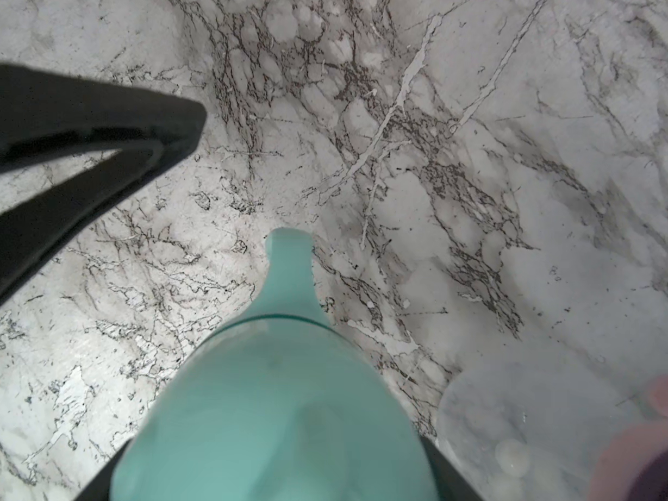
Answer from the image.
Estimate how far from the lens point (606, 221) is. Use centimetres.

27.9cm from the camera.

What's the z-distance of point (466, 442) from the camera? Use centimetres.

24.5cm or so.

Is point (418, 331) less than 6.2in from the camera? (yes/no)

No

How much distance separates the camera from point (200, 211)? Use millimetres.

229mm or so.

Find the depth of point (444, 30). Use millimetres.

The camera is 273mm from point (444, 30).

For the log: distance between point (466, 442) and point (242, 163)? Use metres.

My estimate is 0.220m.

